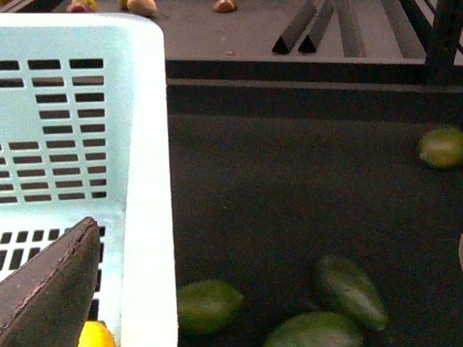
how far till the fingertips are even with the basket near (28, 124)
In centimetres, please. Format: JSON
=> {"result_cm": 23.9}
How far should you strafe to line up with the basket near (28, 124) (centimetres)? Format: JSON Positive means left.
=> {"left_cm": 18.5}
